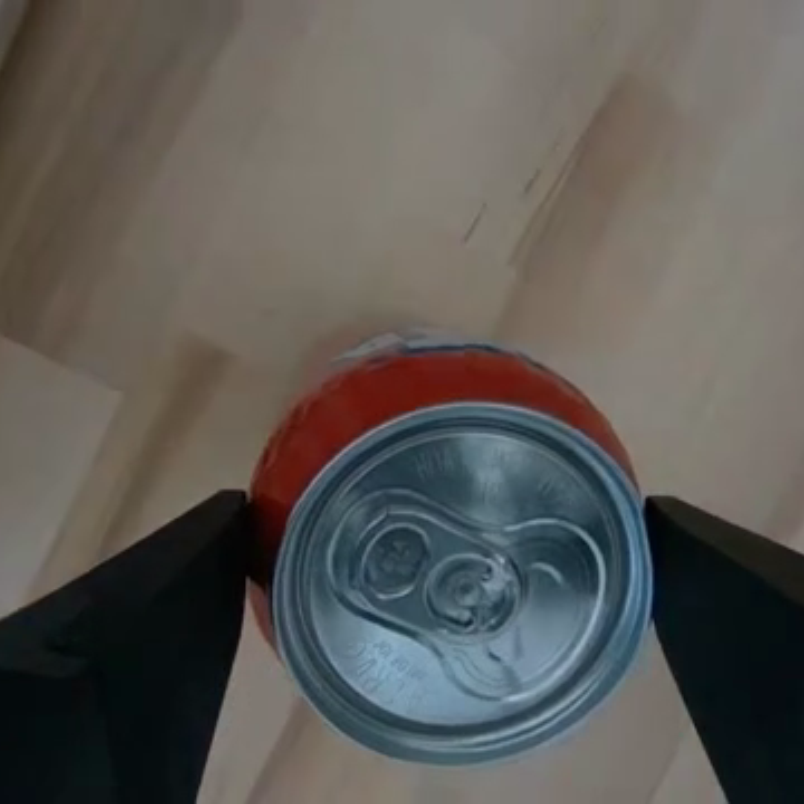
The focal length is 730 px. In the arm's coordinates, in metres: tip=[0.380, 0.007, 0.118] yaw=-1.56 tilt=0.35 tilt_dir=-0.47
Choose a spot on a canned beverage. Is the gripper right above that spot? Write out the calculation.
Canned beverage: at (445, 494)
Going straight down, the gripper lands at: (464, 535)
Offset right in the image ≈ -0.006 m
Offset up in the image ≈ 0.008 m
Image right, in the arm's axes = (cos(yaw), sin(yaw)) = (cos(-1.56), sin(-1.56)) = (0.011, -1.000)
Image up, in the arm's axes = (-sin(yaw), cos(yaw)) = (1.000, 0.011)
Move = offset right * image right + offset up * image up = -0.006 * (0.011, -1.000) + 0.008 * (1.000, 0.011) = (0.008, 0.006) m
Goal = tip + move = (0.380, 0.007) + (0.008, 0.006) = (0.388, 0.013) m
Distance to move = sqrt(0.008^2 + 0.006^2) = 0.010 m
Lined up (within 0.02 m)? 0.010 < 0.02, so yes
